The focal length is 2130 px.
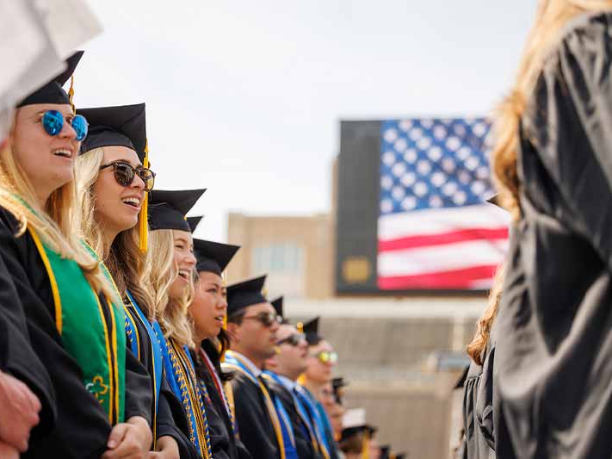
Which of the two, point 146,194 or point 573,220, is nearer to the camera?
point 573,220

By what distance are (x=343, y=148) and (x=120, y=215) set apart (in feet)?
121

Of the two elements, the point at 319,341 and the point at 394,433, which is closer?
the point at 319,341

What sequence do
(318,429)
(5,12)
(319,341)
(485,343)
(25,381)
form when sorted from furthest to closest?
(319,341)
(318,429)
(485,343)
(25,381)
(5,12)

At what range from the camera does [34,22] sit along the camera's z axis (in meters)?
3.58

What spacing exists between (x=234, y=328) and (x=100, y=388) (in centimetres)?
840

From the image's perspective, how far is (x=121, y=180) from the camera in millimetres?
8005

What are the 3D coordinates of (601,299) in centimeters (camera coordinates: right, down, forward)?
(54, 13, 389)

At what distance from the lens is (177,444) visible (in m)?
7.37

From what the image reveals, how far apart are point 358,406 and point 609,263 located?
6103 cm

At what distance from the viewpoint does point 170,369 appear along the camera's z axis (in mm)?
8537

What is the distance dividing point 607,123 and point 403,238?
38.8 metres

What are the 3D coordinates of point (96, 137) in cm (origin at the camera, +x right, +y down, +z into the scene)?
(-82, -36, 832)

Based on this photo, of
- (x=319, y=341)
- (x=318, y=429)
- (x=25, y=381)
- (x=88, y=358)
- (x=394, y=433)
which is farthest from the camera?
(x=394, y=433)

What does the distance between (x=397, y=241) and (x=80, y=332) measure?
3683 centimetres

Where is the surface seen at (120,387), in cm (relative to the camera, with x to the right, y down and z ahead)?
(-54, 46, 620)

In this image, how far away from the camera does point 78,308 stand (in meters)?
5.88

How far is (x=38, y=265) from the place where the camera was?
5.81 meters

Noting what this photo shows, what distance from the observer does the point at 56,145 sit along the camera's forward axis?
20.1 ft

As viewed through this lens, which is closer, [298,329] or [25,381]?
[25,381]

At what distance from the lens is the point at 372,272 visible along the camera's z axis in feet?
139

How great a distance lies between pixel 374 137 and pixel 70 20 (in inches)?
1587

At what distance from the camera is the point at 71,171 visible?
6.19 metres
